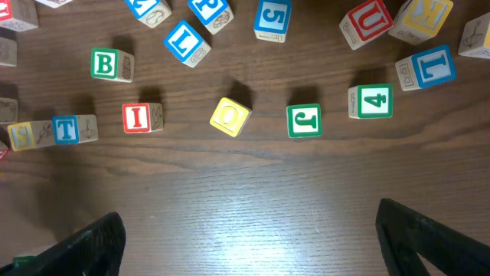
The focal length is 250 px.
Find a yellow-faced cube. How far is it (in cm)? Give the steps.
Position in the image: (232, 113)
Edge pixels: (216, 109), (244, 124)
Apparent size = sqrt((244 - 216)**2 + (124 - 109)**2) = 32 px
True size ~ 3.0 cm
Distance = focal length * true size / apparent size = 250 * 3.0 / 32 = 23.4 cm
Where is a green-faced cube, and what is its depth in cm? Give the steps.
Position in the image: (370, 96)
Edge pixels: (370, 85), (370, 118)
Apparent size = 118 - 85 = 33 px
True size ~ 2.9 cm
Distance = focal length * true size / apparent size = 250 * 2.9 / 33 = 22.0 cm
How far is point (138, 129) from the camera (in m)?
0.25
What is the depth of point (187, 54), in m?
0.24
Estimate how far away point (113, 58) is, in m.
0.25
